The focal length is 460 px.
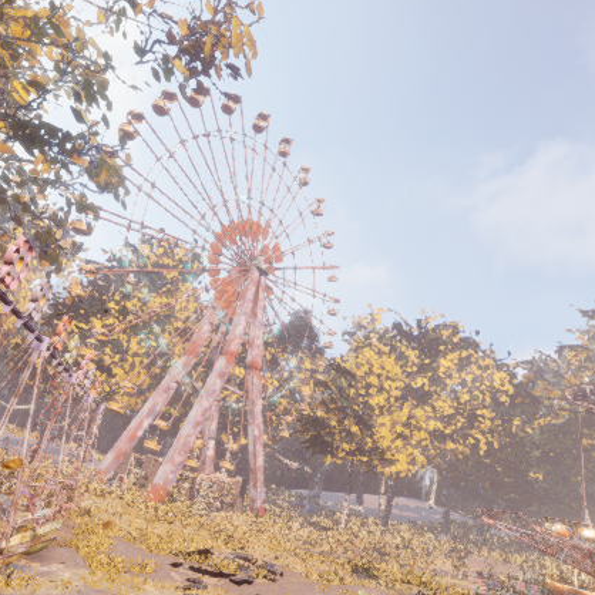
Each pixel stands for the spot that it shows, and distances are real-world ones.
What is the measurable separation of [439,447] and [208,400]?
3550 cm

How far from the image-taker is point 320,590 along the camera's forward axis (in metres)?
18.3

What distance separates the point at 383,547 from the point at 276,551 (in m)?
23.2

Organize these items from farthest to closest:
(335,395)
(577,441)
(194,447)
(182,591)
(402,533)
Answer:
(577,441) > (194,447) > (402,533) > (335,395) > (182,591)

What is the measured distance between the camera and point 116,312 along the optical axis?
5126 cm

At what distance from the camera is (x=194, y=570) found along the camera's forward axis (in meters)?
18.5

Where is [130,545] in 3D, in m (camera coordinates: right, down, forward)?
(-7.53, 11.26, 21.14)

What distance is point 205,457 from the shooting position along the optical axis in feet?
177

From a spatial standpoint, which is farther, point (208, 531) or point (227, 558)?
point (208, 531)

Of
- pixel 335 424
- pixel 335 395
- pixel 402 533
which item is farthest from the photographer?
pixel 402 533

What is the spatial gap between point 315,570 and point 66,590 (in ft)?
51.2

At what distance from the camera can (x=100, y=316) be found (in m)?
49.8

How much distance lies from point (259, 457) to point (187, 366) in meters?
12.7

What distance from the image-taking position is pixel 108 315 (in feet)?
165

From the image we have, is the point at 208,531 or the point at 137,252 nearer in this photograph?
the point at 208,531

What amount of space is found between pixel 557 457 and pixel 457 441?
21.4m

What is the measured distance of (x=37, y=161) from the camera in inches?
787

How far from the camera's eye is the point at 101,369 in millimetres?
47264

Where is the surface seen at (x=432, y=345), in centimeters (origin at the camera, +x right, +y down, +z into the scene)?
(1913, 677, 6392)

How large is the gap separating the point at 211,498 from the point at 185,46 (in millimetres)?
39225

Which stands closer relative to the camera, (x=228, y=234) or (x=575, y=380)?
(x=228, y=234)

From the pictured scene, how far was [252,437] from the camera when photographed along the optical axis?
50435mm

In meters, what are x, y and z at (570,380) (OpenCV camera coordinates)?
(45.29, 13.84, 74.18)
